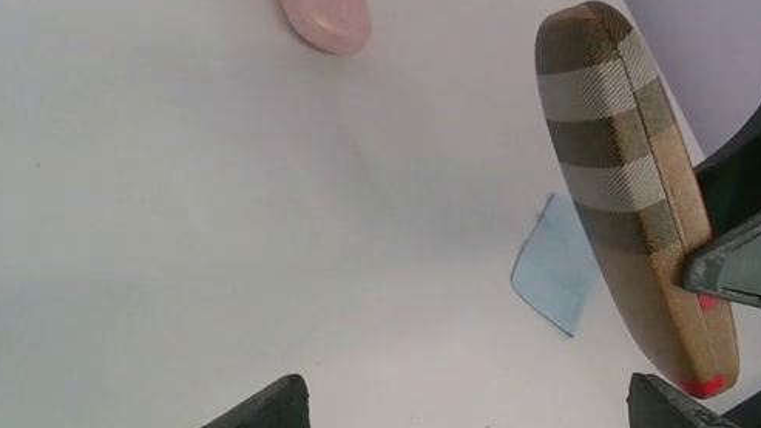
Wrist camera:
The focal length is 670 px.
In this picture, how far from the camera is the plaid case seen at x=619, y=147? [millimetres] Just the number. 211
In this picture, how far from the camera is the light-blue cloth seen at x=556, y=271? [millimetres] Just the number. 525
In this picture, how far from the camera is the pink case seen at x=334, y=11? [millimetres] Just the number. 448
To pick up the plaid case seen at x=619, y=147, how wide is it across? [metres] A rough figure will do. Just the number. 0.04
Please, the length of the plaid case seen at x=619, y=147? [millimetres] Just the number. 147
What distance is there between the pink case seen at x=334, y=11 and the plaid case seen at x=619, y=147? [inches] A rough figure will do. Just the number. 12
